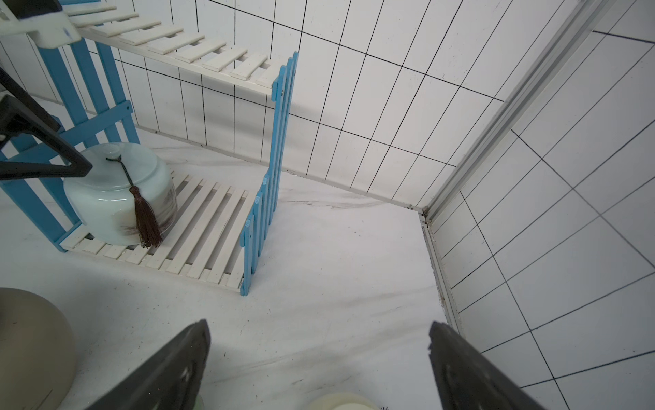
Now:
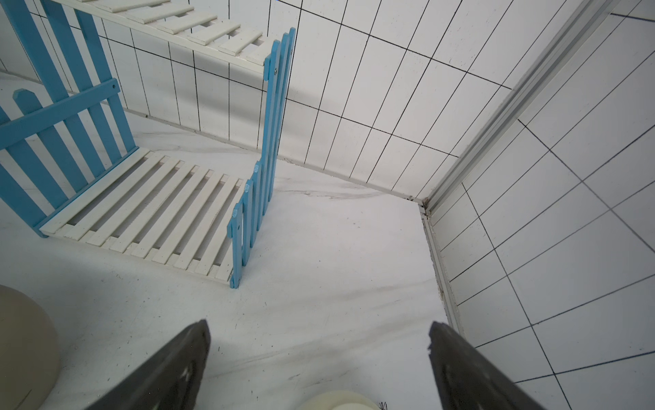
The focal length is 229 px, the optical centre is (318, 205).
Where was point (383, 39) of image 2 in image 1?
[380, 58]
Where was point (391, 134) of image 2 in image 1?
[389, 146]
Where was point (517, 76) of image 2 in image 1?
[508, 89]
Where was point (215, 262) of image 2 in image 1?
[225, 271]
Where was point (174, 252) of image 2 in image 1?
[186, 262]
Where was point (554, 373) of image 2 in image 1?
[553, 378]
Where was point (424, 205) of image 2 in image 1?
[424, 213]
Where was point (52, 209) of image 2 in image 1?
[71, 225]
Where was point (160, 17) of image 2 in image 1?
[177, 47]
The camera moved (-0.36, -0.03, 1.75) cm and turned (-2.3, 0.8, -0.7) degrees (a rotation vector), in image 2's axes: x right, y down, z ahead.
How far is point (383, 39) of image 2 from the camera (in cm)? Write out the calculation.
Same point in image 1: (380, 58)
Lens distortion: small, but non-square pixels can throw off triangulation
Depth by eye: about 43.8 cm
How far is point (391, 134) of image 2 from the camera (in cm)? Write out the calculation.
Same point in image 1: (389, 146)
Lens distortion: small
Without the rotation = (389, 146) rotated by (2.3, -0.8, 0.7) degrees = (387, 137)
Disparity in x = 387 - 391 = -4 px, too small to triangulate
Depth by eye: about 55.9 cm
